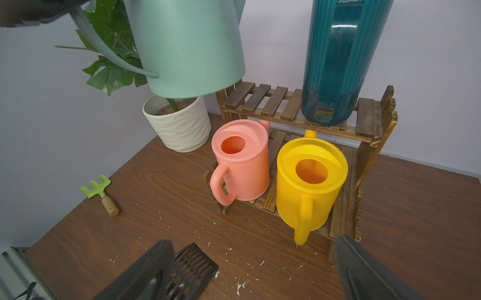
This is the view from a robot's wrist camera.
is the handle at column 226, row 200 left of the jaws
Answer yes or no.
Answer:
yes
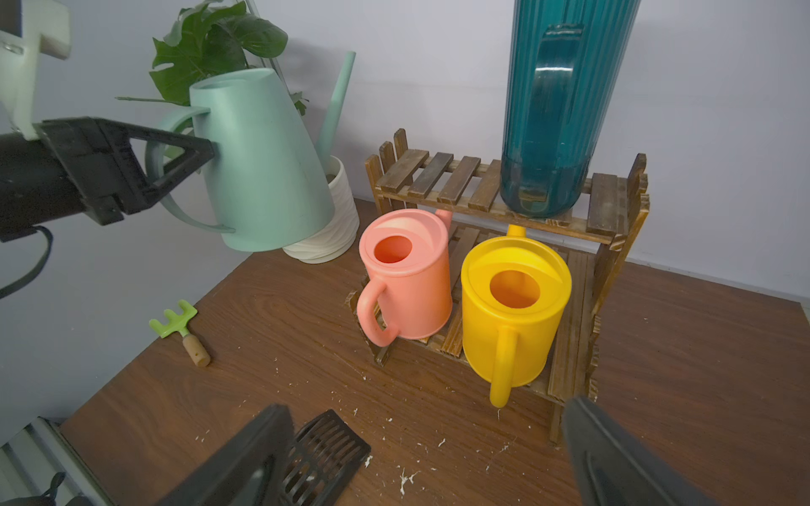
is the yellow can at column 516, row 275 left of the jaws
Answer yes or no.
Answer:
no
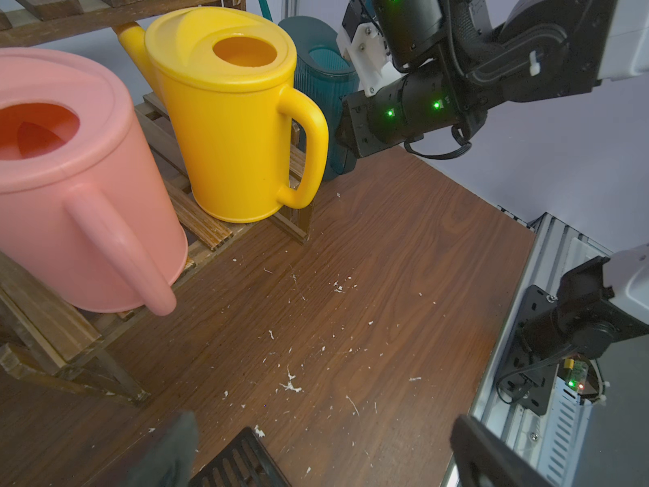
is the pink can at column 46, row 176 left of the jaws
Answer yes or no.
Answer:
yes
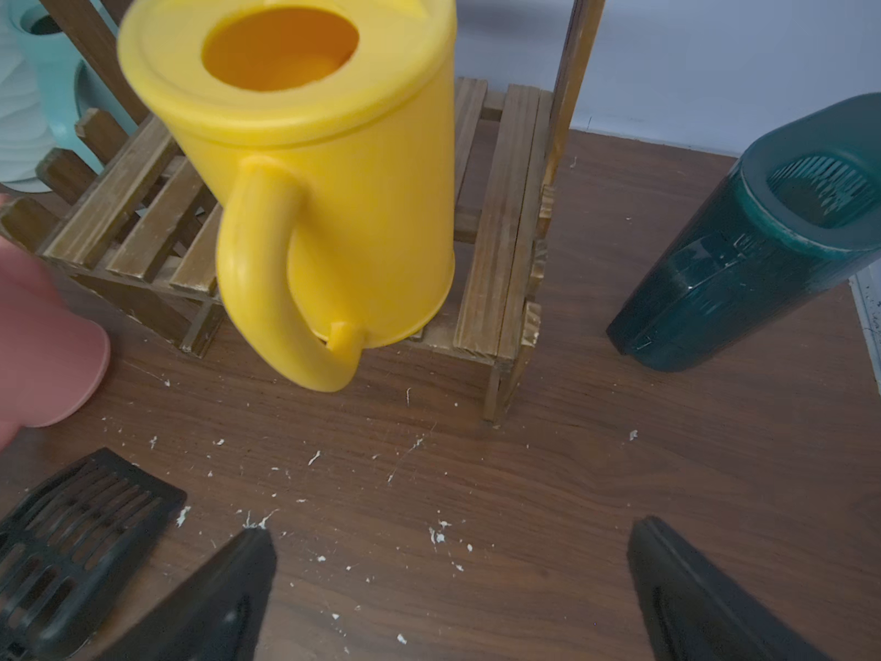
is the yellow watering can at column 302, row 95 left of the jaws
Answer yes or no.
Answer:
yes
